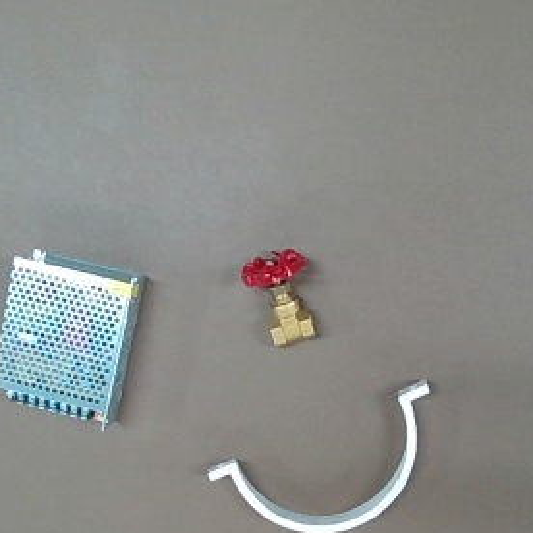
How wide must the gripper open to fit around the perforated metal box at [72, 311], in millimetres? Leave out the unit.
106
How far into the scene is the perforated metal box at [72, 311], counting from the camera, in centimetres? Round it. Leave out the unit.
61
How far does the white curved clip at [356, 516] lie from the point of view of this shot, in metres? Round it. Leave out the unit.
0.63
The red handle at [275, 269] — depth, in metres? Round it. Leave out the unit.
0.58
